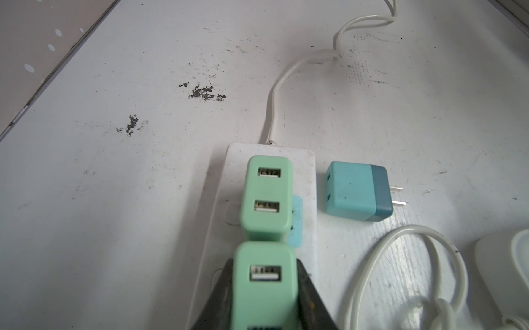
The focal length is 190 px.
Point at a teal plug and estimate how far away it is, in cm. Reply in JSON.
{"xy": [355, 191], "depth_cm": 14.8}
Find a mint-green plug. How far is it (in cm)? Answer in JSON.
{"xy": [263, 300], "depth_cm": 6.8}
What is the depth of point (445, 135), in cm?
20.4
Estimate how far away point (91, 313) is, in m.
0.14
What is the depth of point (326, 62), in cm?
26.6
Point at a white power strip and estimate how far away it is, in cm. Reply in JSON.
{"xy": [307, 171], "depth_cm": 15.3}
